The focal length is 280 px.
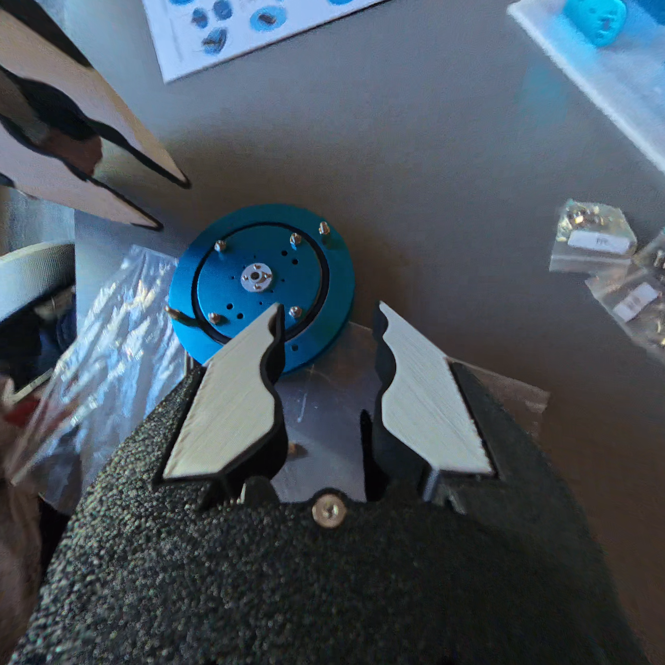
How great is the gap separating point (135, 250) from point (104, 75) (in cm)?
23.3

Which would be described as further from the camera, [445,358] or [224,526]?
[445,358]

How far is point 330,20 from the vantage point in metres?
0.28

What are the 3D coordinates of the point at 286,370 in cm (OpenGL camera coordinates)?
(-2.6, -2.2, -15.9)

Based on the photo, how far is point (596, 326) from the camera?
17.2 cm

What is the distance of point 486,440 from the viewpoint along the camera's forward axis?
68mm

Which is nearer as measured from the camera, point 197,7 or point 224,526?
point 224,526

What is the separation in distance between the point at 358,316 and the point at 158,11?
16.94 inches

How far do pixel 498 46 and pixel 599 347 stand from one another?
10.91 inches

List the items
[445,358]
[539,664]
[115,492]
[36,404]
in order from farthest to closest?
[36,404], [445,358], [115,492], [539,664]

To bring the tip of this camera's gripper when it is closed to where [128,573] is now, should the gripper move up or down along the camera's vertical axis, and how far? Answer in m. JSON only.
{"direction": "down", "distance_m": 0.053}

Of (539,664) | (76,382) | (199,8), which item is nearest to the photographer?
(539,664)

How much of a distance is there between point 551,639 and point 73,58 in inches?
10.46

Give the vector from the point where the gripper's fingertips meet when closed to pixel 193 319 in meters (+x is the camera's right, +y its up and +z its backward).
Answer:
(-0.083, -0.007, -0.015)

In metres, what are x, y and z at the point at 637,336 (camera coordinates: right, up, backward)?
(0.182, -0.002, -0.167)

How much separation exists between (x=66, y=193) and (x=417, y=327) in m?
0.21

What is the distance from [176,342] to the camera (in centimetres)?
20.0

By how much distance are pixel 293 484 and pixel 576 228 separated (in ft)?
0.81

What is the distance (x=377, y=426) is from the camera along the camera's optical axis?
2.92 inches

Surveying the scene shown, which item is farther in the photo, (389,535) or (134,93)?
(134,93)

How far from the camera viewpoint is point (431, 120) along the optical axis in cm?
23.4

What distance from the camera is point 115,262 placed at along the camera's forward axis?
228 millimetres

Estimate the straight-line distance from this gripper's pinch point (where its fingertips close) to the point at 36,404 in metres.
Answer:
0.29

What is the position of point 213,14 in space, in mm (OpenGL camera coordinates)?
(-130, 346, -304)

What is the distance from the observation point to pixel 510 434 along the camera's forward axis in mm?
70

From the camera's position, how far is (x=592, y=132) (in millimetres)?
213

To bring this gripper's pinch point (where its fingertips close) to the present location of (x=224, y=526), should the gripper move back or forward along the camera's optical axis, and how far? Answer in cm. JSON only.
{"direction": "back", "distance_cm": 10.3}
